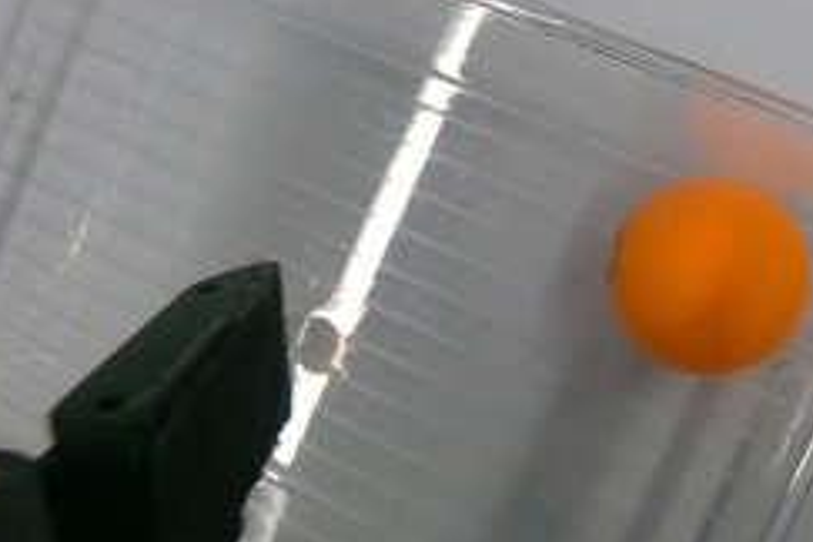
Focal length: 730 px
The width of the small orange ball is 4 centimeters.
